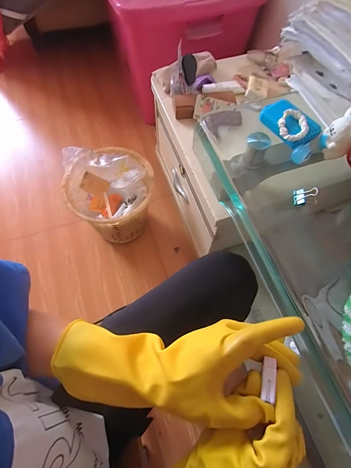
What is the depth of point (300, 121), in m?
0.445
